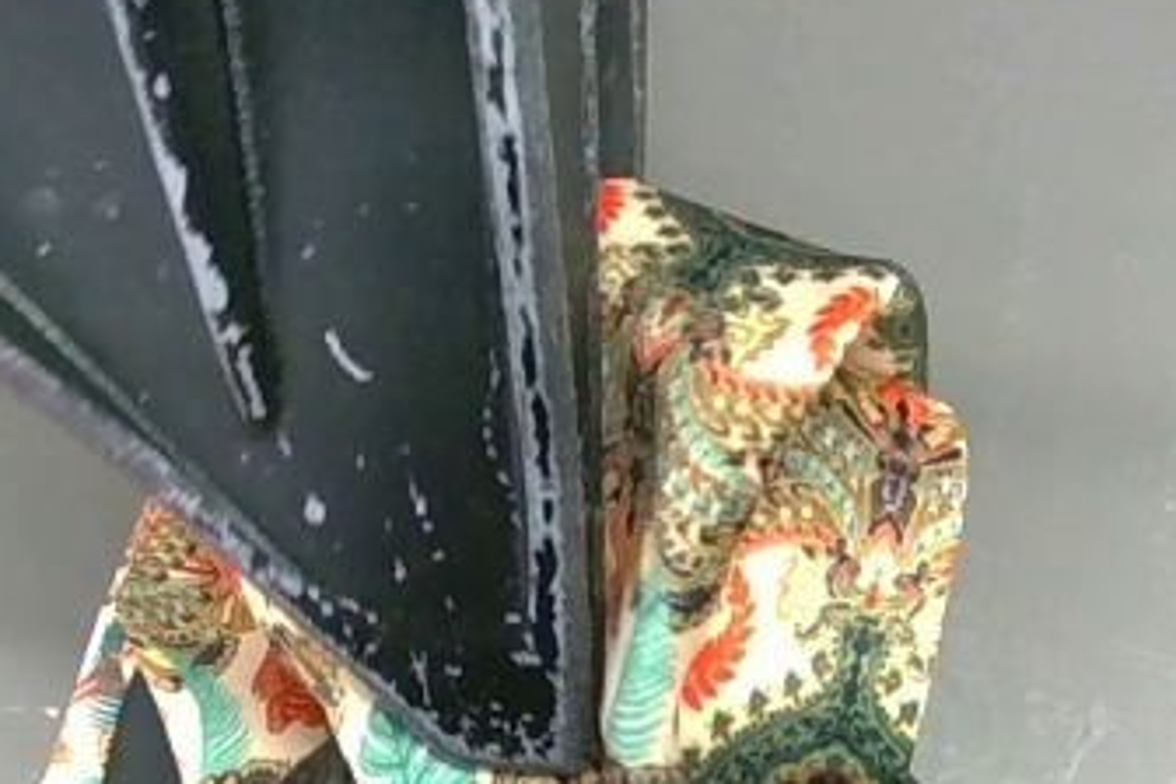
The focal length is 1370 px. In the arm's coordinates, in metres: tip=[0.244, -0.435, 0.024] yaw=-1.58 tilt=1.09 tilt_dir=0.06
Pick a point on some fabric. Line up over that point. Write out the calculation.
Fabric: pixel (782, 470)
Where the gripper would land: (604, 745)
Gap right in the picture: about 0.020 m
Gap up in the picture: about 0.017 m
Picture right, in the arm's axes = (cos(yaw), sin(yaw)) = (cos(-1.58), sin(-1.58)) = (-0.009, -1.000)
Picture up, in the arm's axes = (-sin(yaw), cos(yaw)) = (1.000, -0.009)
Move = gap right * picture right + gap up * picture up = 0.020 * (-0.009, -1.000) + 0.017 * (1.000, -0.009) = (0.017, -0.020) m
Target = tip + move = (0.244, -0.435) + (0.017, -0.020) = (0.261, -0.455) m
Length of the move = sqrt(0.017^2 + (-0.020)^2) = 0.026 m
Lined up before the move (within 0.02 m)? 0.026 >= 0.02, so no
